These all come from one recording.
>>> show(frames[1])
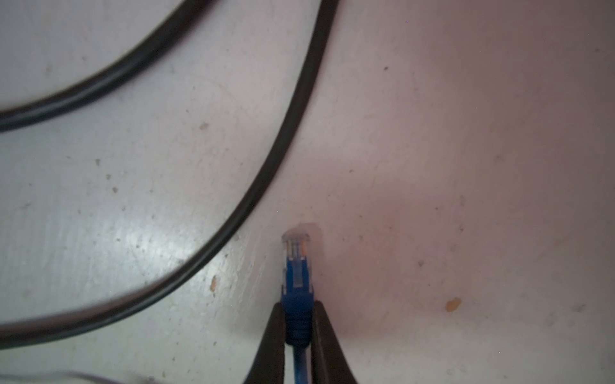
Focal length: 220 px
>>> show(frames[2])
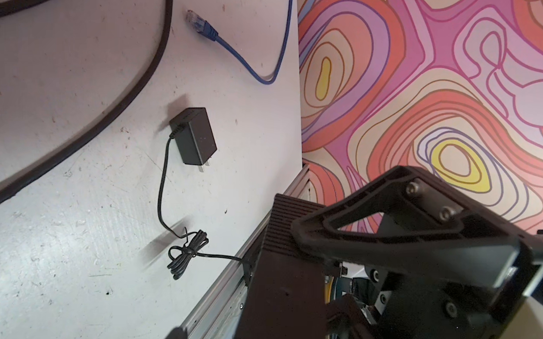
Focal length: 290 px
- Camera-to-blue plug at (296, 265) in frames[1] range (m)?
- 0.087 m
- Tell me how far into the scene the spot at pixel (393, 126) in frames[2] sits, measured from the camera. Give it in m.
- 0.697 m
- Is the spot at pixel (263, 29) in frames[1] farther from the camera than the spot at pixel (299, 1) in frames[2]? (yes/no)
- no
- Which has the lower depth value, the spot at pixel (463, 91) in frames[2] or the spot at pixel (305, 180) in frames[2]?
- the spot at pixel (463, 91) in frames[2]
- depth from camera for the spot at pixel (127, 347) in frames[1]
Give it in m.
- 0.098 m
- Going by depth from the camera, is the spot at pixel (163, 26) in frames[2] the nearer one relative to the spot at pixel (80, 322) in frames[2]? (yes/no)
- no
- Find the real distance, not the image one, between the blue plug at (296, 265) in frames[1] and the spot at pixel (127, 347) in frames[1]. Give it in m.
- 0.087 m
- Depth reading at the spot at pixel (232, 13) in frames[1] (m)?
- 0.076 m
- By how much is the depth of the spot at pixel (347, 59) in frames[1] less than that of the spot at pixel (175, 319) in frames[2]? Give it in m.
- 0.242 m
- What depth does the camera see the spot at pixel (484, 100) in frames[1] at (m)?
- 0.085 m
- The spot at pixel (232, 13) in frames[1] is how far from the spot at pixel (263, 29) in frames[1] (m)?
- 0.012 m
